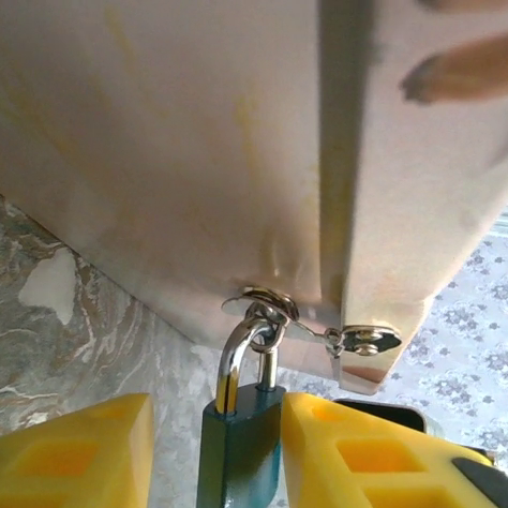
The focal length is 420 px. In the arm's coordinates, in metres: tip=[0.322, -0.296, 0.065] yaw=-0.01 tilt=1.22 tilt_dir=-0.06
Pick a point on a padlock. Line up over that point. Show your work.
Padlock: pixel (240, 429)
Where the gripper would land: (39, 362)
Gap right in the picture ≈ -0.007 m (measured in the arm's xy plane; from this camera angle, the point appears right of the landing spot)
Gap up in the picture ≈ 0.007 m (measured in the arm's xy plane; from this camera angle, the point appears below the landing spot)
Picture right, in the arm's axes = (cos(yaw), sin(yaw)) = (cos(-0.01), sin(-0.01)) = (1.000, -0.010)
Picture up, in the arm's axes = (-sin(yaw), cos(yaw)) = (0.010, 1.000)
Move = gap right × picture right + gap up × picture up = -0.007 × (1.000, -0.010) + 0.007 × (0.010, 1.000) = (-0.007, 0.007) m
Goal = tip + move = (0.322, -0.296) + (-0.007, 0.007) = (0.315, -0.289) m
Length of the move = √((-0.007)² + 0.007²) = 0.010 m
Lined up before moving (within 0.02 m)? 0.010 < 0.02, so yes
